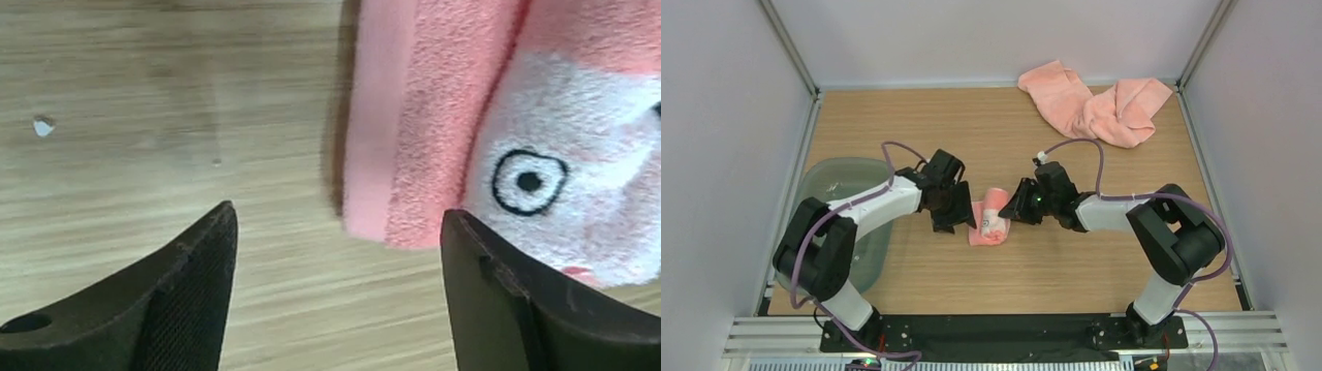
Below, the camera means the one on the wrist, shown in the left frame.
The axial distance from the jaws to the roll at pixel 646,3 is 17mm.
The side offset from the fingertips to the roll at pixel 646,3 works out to 64mm right.
